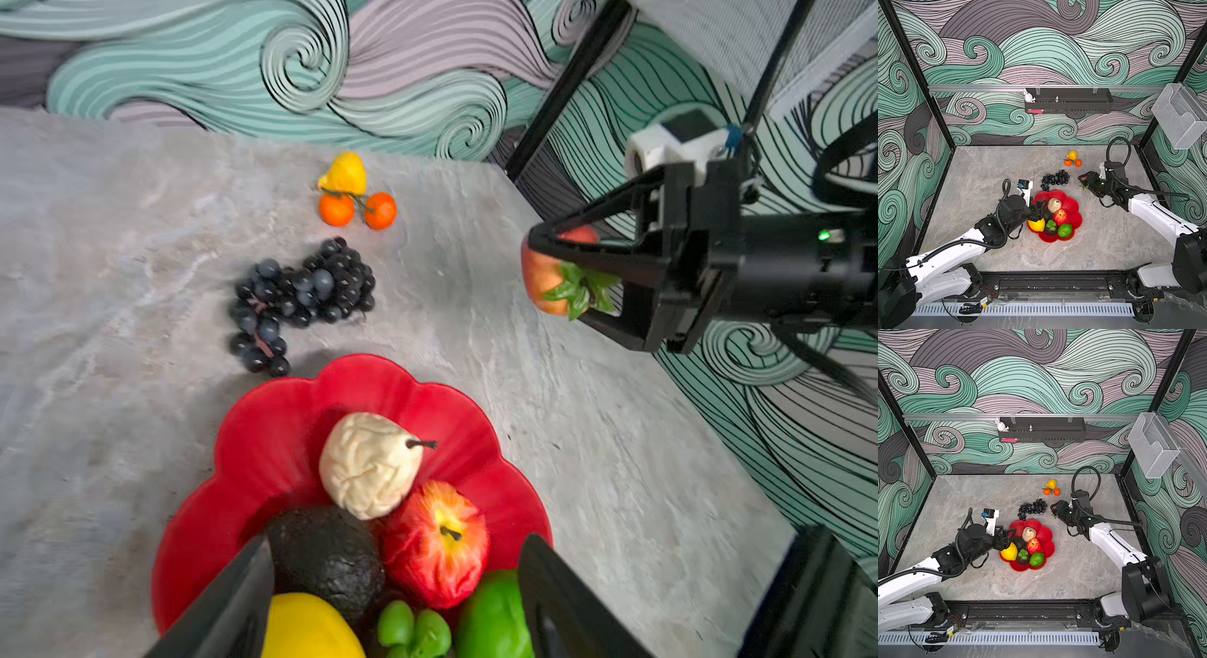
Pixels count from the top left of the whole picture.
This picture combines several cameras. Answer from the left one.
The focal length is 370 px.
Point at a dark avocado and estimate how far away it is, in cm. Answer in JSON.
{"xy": [326, 555], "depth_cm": 21.0}
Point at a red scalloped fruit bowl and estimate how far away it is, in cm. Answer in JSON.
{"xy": [276, 438], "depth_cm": 25.7}
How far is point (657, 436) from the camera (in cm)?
46.9
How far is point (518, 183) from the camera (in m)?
0.799
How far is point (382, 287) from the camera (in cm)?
42.9
